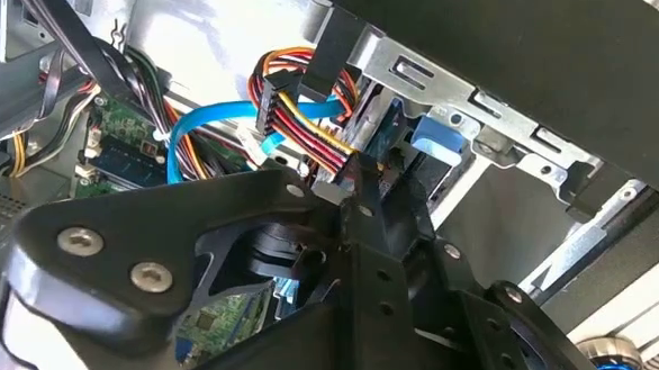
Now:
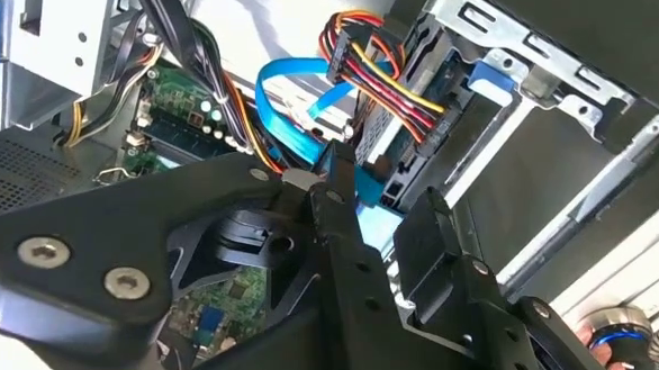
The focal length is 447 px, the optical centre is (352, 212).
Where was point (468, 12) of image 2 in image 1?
[401, 67]
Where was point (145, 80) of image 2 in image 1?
[93, 107]
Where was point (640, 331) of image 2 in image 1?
[629, 363]
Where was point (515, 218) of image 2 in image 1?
[485, 266]
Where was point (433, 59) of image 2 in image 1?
[379, 105]
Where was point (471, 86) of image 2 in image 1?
[415, 143]
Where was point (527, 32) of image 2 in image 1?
[473, 88]
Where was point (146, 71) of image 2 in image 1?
[93, 98]
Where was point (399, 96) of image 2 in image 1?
[335, 152]
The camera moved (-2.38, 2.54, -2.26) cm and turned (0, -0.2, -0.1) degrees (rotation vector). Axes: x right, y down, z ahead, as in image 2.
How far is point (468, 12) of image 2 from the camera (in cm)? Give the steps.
Same point in image 1: (401, 67)
Lens distortion: small
Corrected for the turn = (401, 67) rotated by (0, 0.2, 0.1) degrees = (403, 67)
Parallax in x = 403 - 468 = -65 px
Pixels from centre = 403 - 352 = 51 px
Depth = (focal length * move right - pixels from centre * move ahead) / parallax = (447 * (-2.38) - 51 * (-2.26)) / (-65) = (-1063.86 - (-115.26)) / (-65) = -948.6 / (-65) = 14.6 cm
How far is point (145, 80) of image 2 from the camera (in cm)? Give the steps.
Same point in image 1: (93, 107)
Lens distortion: small
Corrected for the turn = (93, 107) rotated by (0, 0.2, 0.1) degrees = (95, 107)
Parallax in x = 95 - 145 = -50 px
Pixels from centre = 95 - 352 = -257 px
Depth = (focal length * move right - pixels from centre * move ahead) / parallax = (447 * (-2.38) - (-257) * (-2.26)) / (-50) = (-1063.86 - 580.82) / (-50) = -1644.68 / (-50) = 32.9 cm
